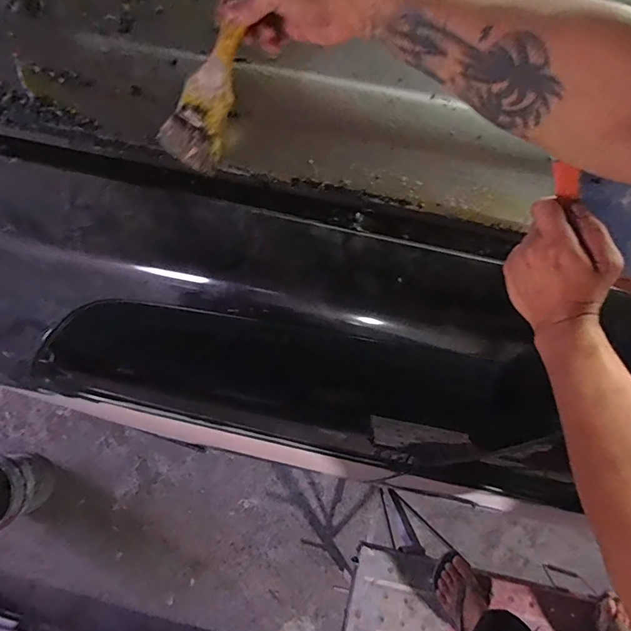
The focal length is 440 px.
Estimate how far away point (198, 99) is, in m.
0.433
